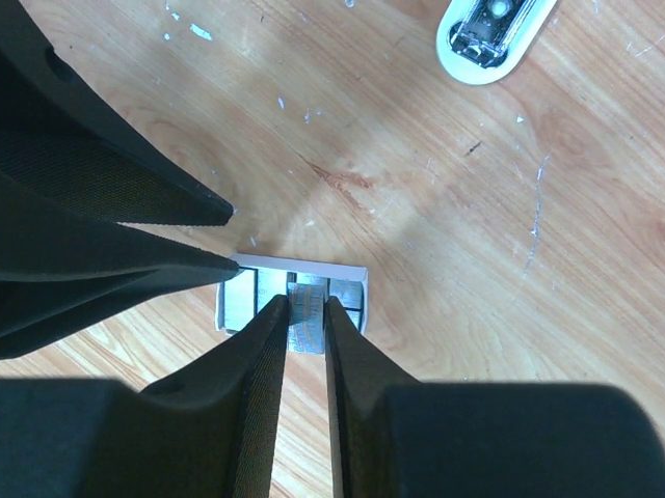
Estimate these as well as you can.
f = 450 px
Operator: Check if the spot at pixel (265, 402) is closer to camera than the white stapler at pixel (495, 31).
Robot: yes
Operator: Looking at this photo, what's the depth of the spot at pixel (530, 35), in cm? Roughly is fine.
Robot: 14 cm
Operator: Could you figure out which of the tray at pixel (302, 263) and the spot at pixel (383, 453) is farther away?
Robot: the tray at pixel (302, 263)
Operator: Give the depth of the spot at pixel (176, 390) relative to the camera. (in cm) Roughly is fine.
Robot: 7 cm
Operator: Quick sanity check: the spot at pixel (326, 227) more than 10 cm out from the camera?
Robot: yes
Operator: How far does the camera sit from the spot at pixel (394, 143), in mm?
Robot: 159 mm
